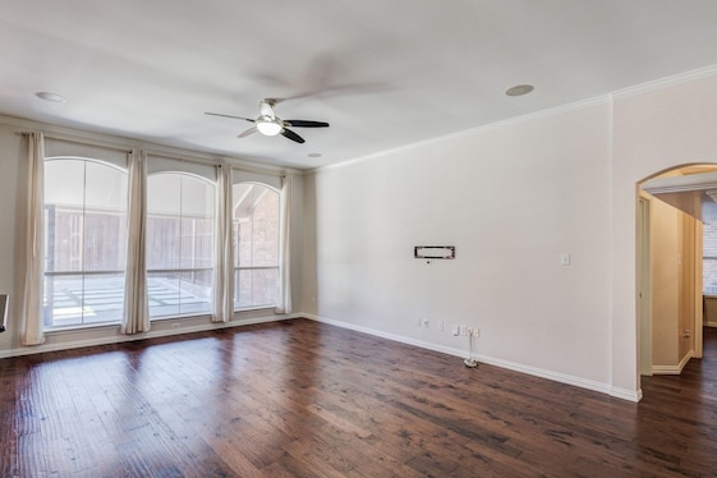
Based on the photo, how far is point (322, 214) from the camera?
7372 millimetres

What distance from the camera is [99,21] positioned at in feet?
8.80

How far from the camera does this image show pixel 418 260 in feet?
18.4

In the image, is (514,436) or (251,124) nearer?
(514,436)

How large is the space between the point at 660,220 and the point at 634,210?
3.99 ft

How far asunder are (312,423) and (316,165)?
16.9ft

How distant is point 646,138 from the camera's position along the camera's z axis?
11.9 ft

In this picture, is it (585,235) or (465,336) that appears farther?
(465,336)

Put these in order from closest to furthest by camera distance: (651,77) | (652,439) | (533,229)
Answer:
(652,439)
(651,77)
(533,229)

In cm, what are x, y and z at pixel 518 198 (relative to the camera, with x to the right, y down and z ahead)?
(188, -47, 456)

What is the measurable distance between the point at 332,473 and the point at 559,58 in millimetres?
3579

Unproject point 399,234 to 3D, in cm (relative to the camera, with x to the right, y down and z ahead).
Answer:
(63, -7, 593)

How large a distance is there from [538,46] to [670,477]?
3089 mm

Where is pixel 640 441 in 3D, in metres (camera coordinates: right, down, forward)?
(2.06, 1.48, 2.82)

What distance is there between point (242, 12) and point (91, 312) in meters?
4.92

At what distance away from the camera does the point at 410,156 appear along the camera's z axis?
5784mm

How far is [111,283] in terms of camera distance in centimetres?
554

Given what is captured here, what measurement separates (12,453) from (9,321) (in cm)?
301

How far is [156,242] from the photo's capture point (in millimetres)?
5970

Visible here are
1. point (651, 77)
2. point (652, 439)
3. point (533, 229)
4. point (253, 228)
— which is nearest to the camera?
point (652, 439)

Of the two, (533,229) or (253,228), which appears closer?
(533,229)

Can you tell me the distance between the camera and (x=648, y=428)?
3021 mm

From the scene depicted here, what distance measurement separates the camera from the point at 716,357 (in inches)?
203
